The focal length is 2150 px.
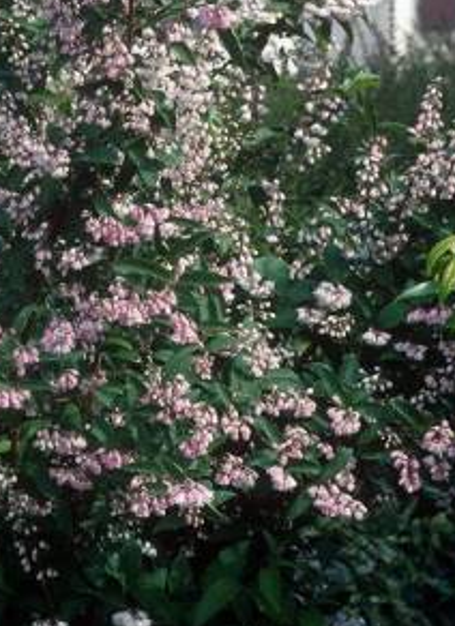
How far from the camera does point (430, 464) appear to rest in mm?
3448

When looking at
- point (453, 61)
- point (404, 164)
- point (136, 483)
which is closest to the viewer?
point (136, 483)

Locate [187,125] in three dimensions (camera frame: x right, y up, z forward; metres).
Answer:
(-0.06, 0.29, 3.35)

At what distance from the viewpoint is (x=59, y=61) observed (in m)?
3.32

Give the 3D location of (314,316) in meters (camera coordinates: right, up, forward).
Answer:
(0.14, 0.00, 3.46)

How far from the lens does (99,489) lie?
3.38m

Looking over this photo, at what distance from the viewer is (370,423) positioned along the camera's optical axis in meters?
3.48

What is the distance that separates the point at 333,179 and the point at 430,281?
0.60 meters

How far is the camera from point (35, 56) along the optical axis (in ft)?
11.1

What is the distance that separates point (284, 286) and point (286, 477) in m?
0.44

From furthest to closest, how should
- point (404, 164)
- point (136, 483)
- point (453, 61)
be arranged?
point (453, 61)
point (404, 164)
point (136, 483)

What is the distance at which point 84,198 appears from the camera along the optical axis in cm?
333

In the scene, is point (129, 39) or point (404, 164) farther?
point (404, 164)

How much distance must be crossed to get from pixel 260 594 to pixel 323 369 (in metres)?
0.37

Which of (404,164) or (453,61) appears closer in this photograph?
(404,164)

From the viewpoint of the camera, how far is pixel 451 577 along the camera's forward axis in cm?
563

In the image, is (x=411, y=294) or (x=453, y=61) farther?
(x=453, y=61)

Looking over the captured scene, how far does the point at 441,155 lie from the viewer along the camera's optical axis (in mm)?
3608

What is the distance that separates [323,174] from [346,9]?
2.14ft

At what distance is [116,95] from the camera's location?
3294 mm

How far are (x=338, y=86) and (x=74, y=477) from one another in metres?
0.89

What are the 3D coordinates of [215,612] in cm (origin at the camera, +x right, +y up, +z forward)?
(-2, -47, 341)

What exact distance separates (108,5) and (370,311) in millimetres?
751
